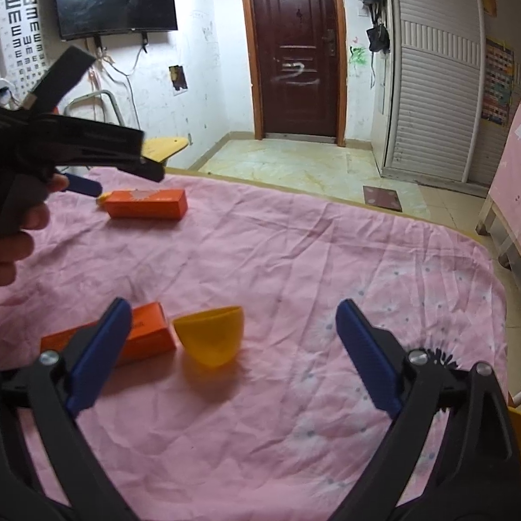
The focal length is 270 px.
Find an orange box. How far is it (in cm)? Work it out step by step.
Pixel: (147, 204)
Opposite edges: (144, 190), (144, 217)
Size in the image = 217 − 190 = 27 px
Real size ≈ 2.9 cm
Distance from the camera = focal length × real size / size in the image = 270 × 2.9 / 27 = 29.0 cm
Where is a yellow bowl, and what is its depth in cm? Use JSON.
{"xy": [210, 335], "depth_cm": 13.5}
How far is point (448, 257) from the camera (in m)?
0.180
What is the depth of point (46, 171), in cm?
15.1
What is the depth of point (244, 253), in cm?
22.3
